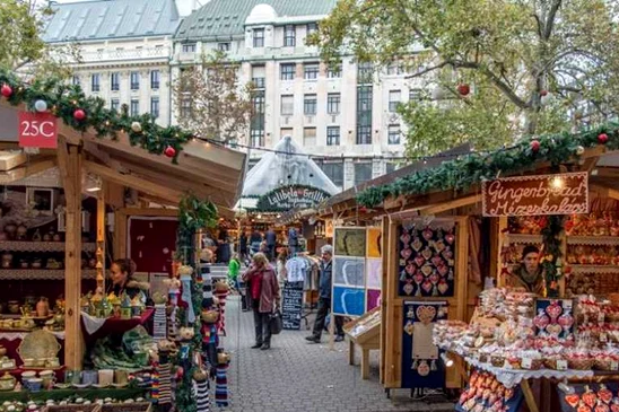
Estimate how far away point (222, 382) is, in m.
5.199
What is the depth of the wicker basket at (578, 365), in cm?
507.0
